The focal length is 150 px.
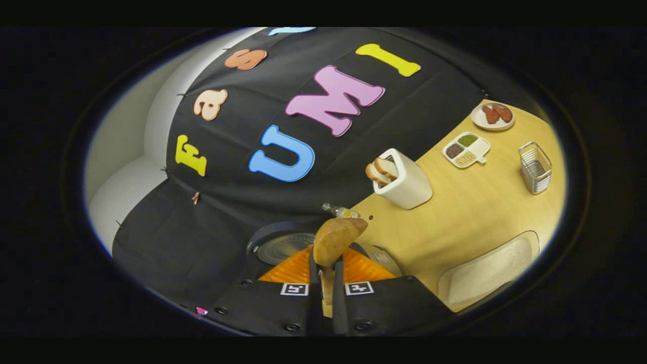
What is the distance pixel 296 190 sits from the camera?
2.839 feet

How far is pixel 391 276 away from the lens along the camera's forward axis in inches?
3.13

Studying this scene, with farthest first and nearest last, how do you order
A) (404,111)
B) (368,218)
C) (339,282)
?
(368,218)
(404,111)
(339,282)

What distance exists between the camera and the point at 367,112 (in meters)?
0.529

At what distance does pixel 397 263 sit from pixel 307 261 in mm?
429

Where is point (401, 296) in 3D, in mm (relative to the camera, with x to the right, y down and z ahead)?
(40, 60, 52)

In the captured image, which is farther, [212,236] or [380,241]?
[212,236]

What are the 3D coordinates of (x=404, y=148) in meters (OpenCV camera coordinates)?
(0.393, -0.250, 0.636)

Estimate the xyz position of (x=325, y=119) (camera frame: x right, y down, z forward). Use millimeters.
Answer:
(5, -352, 561)

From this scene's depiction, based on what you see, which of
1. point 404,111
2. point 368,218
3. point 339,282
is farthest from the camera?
point 368,218

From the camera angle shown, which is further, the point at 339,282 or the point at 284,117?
the point at 284,117

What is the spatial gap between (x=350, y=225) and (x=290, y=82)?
2.072ft

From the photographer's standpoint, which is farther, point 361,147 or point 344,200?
point 344,200

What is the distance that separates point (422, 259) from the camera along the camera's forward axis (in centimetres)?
32.5

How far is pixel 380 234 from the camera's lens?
558 mm

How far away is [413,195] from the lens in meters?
0.419

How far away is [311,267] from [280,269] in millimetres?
24

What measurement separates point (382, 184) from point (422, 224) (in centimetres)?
20.1

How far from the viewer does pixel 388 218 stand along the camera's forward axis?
1.871 ft

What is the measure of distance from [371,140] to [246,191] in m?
0.750

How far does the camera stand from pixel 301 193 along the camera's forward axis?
0.883m

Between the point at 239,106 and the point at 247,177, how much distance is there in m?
0.463

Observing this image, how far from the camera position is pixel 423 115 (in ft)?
1.595
